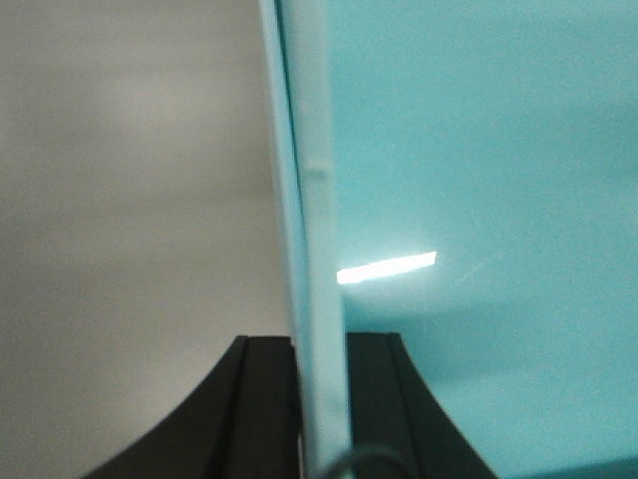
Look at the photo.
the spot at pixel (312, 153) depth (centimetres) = 11.8
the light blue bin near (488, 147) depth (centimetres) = 17.6
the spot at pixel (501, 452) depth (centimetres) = 18.9
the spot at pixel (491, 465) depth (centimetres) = 18.8
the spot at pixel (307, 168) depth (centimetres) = 10.7
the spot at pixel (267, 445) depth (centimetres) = 7.5
